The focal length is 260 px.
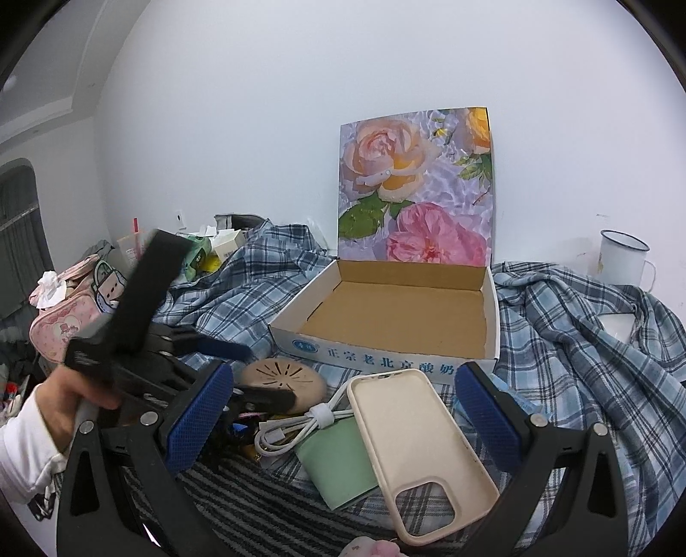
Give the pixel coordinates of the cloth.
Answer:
(578, 342)

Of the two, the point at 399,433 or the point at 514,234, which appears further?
the point at 514,234

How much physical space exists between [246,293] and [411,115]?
0.439m

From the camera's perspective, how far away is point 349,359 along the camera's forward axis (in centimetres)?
25.8

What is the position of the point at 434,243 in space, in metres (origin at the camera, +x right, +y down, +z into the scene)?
(0.156, -0.072, 0.422)

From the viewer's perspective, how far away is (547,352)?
0.199 metres

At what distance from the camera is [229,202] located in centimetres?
78.0

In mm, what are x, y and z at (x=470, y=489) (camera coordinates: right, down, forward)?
(85, 135, 121)

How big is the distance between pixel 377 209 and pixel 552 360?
1.253 ft

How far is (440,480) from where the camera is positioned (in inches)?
5.24

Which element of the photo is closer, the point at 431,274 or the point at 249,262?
the point at 431,274

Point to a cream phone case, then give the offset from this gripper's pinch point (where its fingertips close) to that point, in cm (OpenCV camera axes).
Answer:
[420,436], offset (5.7, 7.4, 3.6)

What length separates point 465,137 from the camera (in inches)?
13.96

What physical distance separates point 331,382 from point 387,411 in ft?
0.258

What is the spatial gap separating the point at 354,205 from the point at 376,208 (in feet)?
0.156

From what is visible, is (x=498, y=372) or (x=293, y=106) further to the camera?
(x=293, y=106)

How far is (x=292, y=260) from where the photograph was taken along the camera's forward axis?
48.1 centimetres

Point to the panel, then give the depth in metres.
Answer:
[416,184], 0.422 metres

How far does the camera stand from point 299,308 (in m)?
0.342

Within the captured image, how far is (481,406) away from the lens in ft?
0.271
